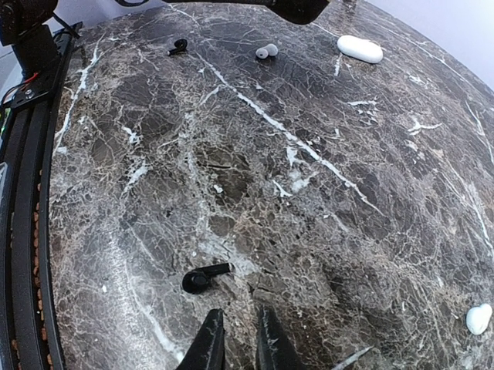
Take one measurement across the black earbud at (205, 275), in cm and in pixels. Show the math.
Actual span ~ 1.2 cm
Opposite edges: (202, 267), (210, 285)
Span in pixels = sqrt((210 - 202)**2 + (285 - 267)**2) = 20 px
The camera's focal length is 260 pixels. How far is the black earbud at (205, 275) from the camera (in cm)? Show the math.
Depth = focal length * actual span / span in pixels = 260 * 1.2 / 20 = 15.6 cm
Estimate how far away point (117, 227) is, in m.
0.170
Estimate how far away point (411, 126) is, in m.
0.239
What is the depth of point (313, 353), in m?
0.127
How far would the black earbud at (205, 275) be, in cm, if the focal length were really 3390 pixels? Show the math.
Depth = focal length * actual span / span in pixels = 3390 * 1.2 / 20 = 203.4 cm
